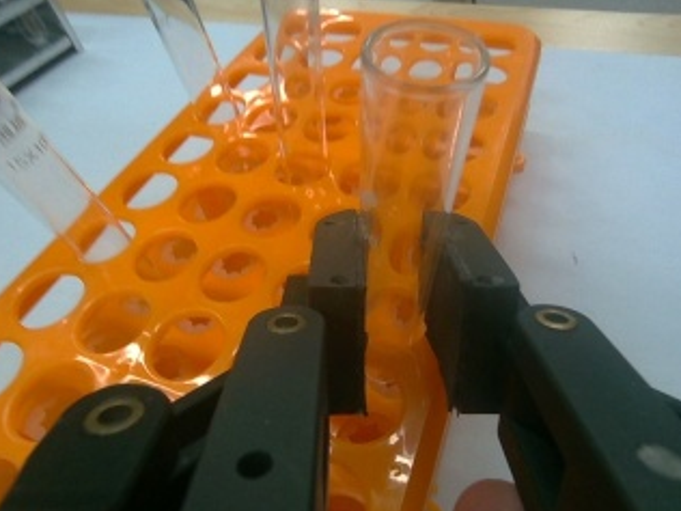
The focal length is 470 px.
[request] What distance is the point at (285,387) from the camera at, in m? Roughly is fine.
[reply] 0.06
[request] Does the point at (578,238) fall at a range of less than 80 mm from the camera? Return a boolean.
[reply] False
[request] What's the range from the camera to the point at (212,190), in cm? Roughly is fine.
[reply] 15
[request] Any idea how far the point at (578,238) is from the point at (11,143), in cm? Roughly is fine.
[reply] 19
